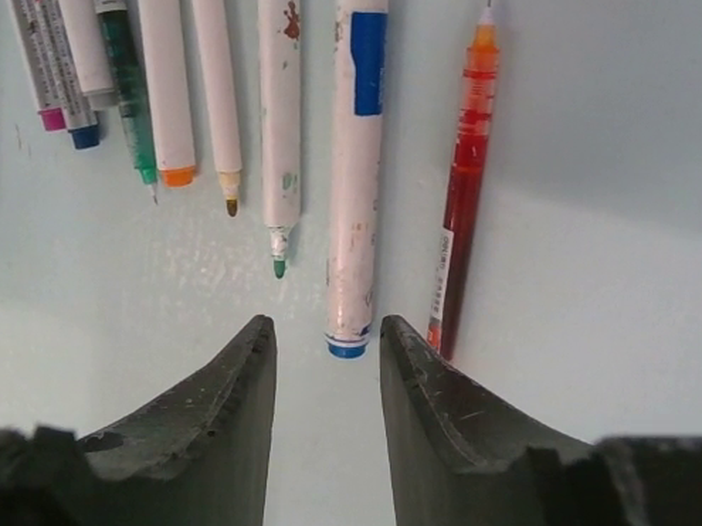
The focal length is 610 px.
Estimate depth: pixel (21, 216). 24.3 centimetres
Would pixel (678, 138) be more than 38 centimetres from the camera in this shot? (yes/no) no
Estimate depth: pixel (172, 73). 19.3 centimetres
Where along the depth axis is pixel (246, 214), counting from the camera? 21.3 centimetres
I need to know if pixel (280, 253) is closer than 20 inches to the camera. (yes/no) yes
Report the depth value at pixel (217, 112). 19.4 centimetres
